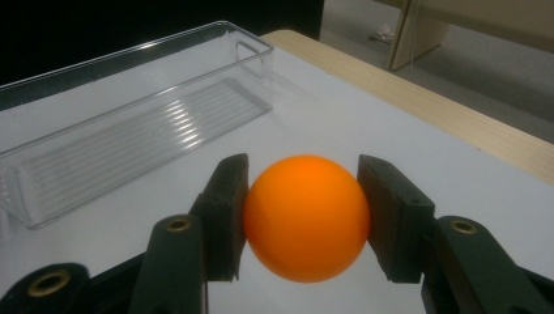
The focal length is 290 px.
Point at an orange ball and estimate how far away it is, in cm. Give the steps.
Location: (306, 207)
Edges: (306, 156), (306, 281)
Apparent size = 281 − 156 = 125 px
Actual size ≈ 3.5 cm
Depth = focal length × actual size ÷ apparent size = 290 × 3.5 ÷ 125 = 8.1 cm
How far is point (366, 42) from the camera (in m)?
1.97
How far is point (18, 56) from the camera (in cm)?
79.5
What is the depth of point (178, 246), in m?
0.06
